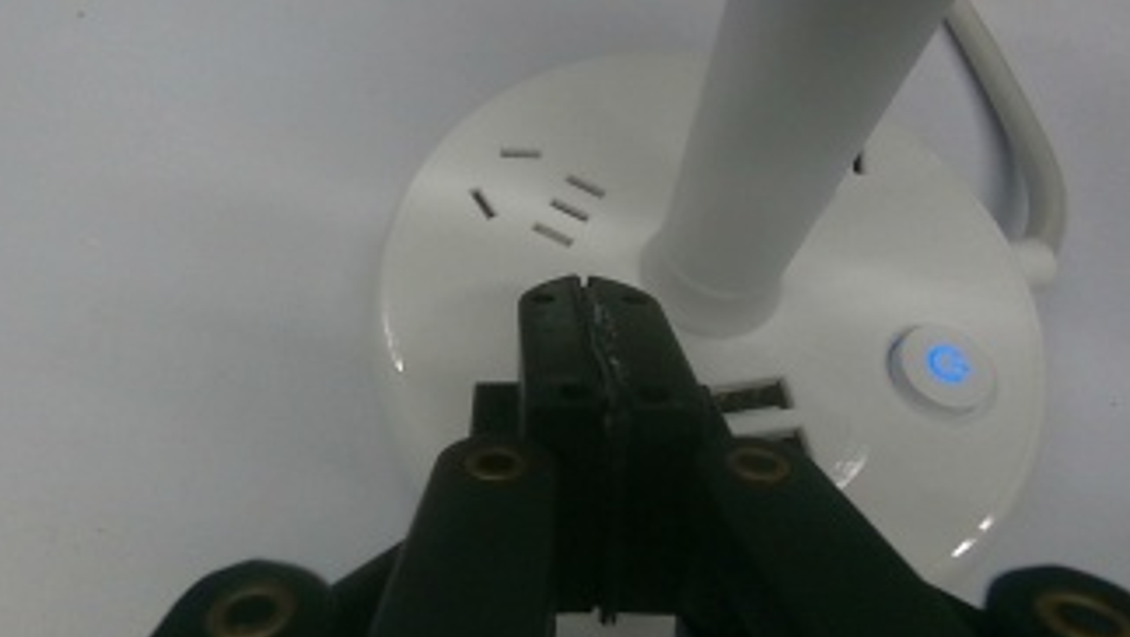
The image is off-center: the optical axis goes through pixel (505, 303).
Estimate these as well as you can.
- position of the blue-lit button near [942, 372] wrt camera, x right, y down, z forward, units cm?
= (7.1, 1.1, 12.3)
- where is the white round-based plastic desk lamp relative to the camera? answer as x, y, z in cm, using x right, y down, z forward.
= (2.7, -1.8, 11.0)
